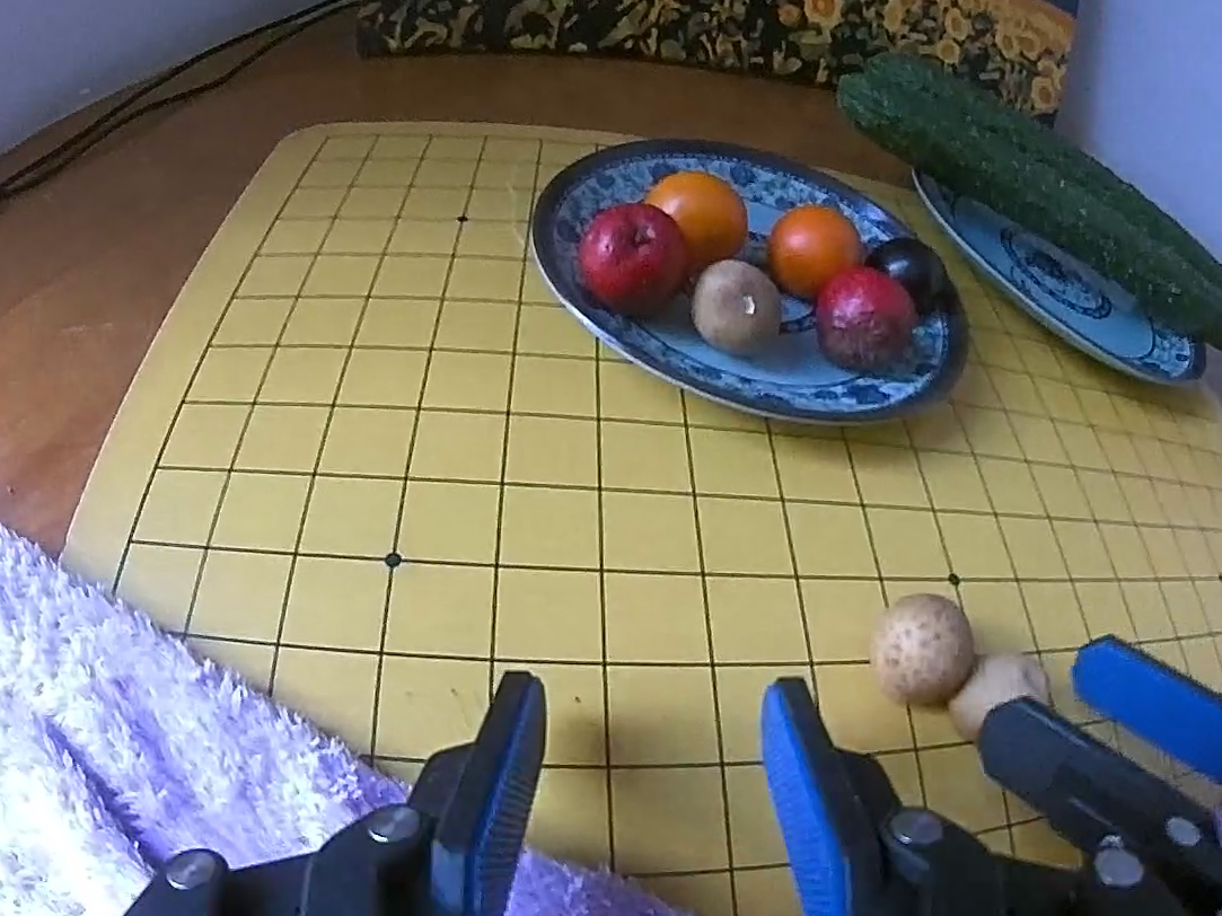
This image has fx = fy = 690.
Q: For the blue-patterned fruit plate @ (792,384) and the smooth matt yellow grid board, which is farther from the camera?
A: blue-patterned fruit plate
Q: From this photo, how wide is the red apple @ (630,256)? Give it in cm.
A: 3.0
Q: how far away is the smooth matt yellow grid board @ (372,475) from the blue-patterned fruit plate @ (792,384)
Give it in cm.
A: 11.8
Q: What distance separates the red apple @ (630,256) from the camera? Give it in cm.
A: 17.3
